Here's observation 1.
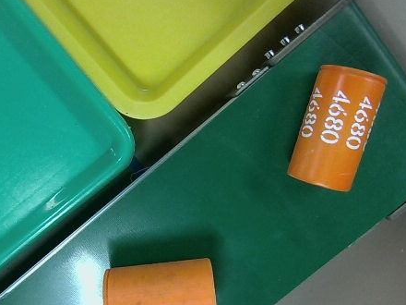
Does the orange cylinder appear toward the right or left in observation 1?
right
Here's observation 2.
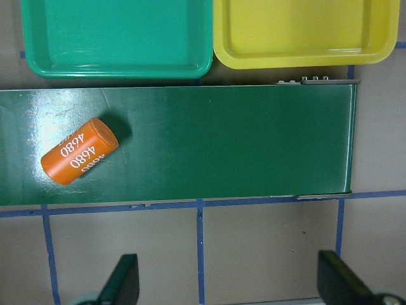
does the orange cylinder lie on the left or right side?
left
